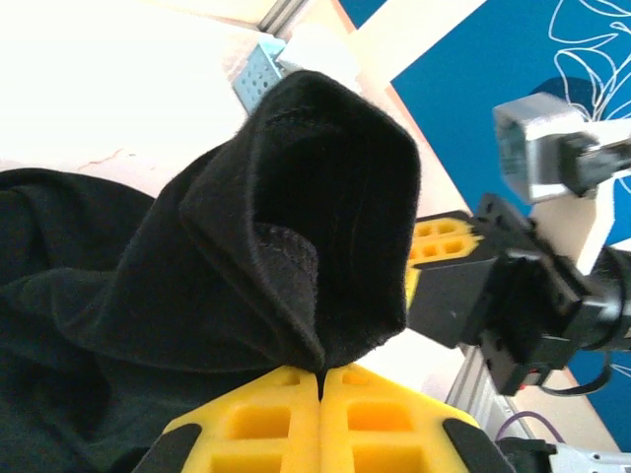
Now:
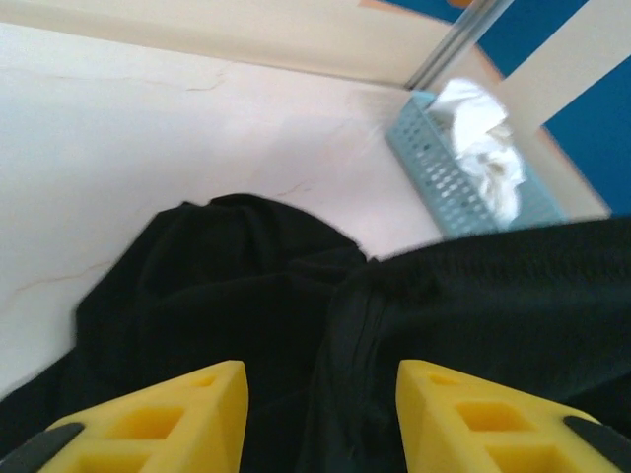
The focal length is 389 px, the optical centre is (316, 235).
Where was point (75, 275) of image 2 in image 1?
out of view
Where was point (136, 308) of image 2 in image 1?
out of view
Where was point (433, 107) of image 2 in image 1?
[282, 57]
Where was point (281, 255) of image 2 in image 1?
[87, 245]
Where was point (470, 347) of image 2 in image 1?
moved
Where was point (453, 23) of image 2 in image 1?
out of view
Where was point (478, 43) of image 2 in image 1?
out of view
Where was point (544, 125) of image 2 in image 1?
[393, 83]
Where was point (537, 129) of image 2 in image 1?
[387, 86]
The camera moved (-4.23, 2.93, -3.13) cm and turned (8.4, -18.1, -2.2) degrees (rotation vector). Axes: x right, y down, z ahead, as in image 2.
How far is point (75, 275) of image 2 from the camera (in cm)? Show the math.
In image 1: out of view, so can't triangulate
Depth by eye: about 29.6 cm
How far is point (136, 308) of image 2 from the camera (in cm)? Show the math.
In image 1: out of view, so can't triangulate
Depth by eye: about 26.3 cm
